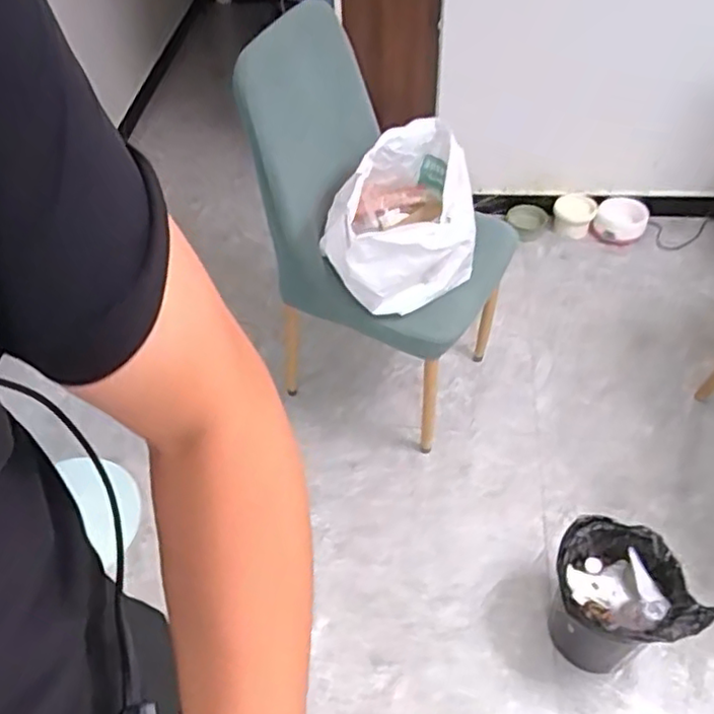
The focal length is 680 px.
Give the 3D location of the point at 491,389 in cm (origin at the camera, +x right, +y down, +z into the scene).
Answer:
(36.0, 9.0, 185.0)

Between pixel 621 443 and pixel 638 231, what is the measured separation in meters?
0.78

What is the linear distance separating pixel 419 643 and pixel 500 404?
677 millimetres

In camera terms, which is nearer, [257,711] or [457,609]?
[257,711]

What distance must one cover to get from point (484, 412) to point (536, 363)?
184 mm

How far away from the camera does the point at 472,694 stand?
136.5 cm

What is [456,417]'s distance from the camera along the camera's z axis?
1.81 metres

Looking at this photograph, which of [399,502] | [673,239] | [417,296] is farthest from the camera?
[673,239]

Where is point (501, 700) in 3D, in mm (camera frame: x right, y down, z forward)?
(295, 700, 1363)

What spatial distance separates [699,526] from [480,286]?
792 millimetres

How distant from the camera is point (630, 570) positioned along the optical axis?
1357 mm

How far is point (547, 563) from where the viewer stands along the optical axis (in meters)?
1.54

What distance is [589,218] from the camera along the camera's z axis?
212.2 cm

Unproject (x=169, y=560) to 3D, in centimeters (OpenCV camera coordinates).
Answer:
(-10.1, 11.0, 35.8)

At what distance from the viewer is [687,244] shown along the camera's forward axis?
213.8 centimetres

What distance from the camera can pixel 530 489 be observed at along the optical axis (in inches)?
65.25

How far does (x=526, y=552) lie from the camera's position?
5.072 ft

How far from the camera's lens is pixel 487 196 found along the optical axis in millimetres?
2179

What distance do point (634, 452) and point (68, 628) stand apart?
1561 mm

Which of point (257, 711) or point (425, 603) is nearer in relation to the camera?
point (257, 711)

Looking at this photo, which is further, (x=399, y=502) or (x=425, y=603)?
(x=399, y=502)

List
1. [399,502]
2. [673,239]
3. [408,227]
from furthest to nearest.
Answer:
[673,239] > [399,502] > [408,227]

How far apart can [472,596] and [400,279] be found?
71.4 cm
